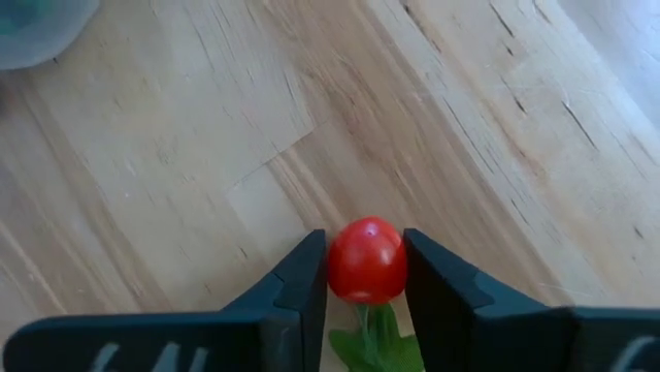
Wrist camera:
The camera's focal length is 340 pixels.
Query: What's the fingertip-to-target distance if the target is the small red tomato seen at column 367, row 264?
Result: 15 millimetres
